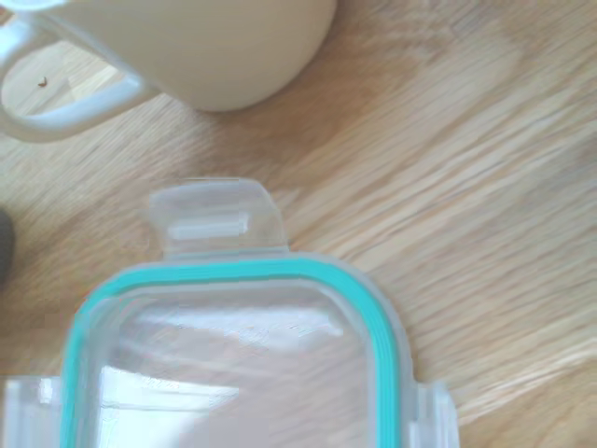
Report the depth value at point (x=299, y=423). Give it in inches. approx. 6.9 in
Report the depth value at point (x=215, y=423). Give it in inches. approx. 7.4 in
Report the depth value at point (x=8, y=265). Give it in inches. approx. 10.2 in
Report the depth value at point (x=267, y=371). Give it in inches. approx. 7.3 in
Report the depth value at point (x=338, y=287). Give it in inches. approx. 7.0 in
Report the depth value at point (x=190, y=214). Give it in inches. approx. 8.7 in
